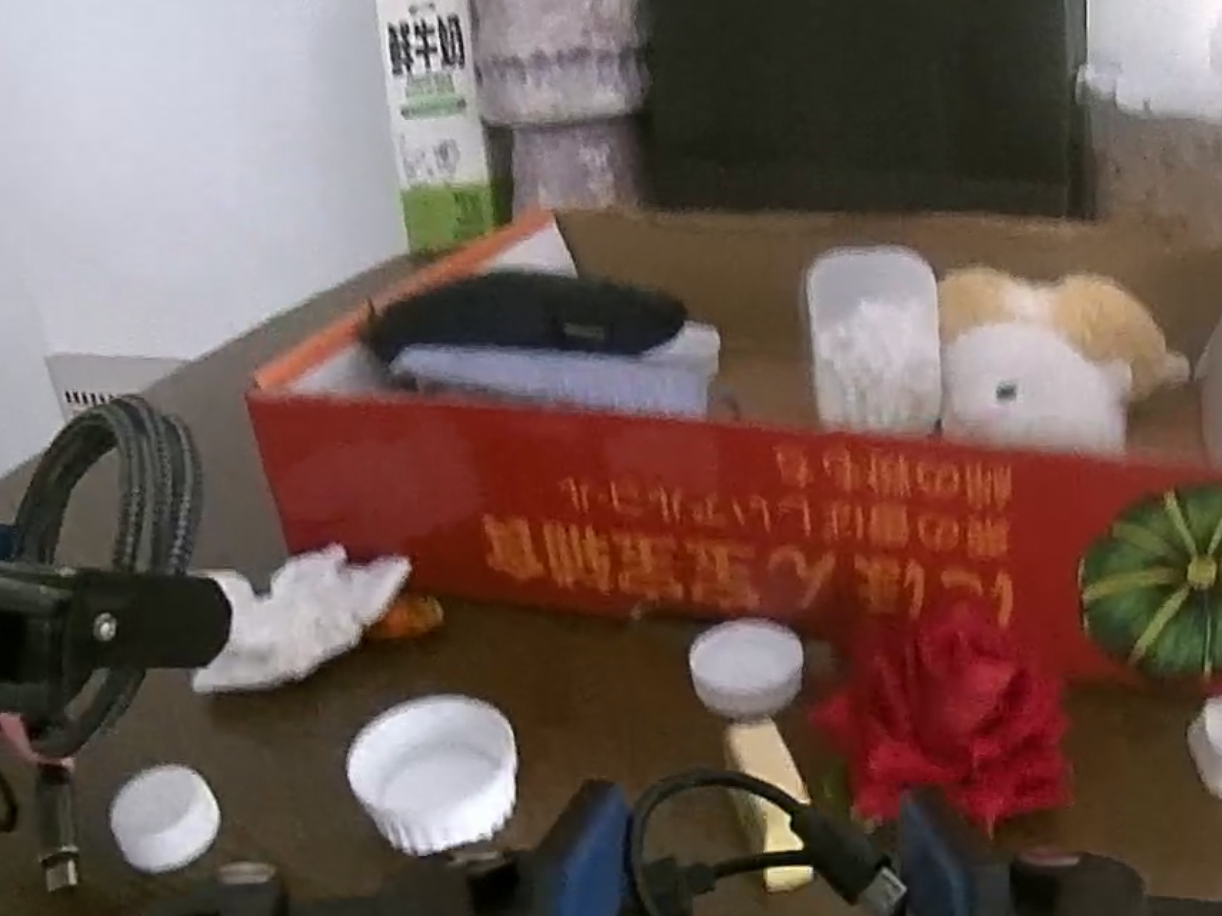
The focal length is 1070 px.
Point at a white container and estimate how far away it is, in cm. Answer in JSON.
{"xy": [869, 300], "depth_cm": 35.7}
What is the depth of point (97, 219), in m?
1.012
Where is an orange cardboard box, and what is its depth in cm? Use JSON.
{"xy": [1194, 559], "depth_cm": 24.9}
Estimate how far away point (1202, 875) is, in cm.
22.1
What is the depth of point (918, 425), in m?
0.363
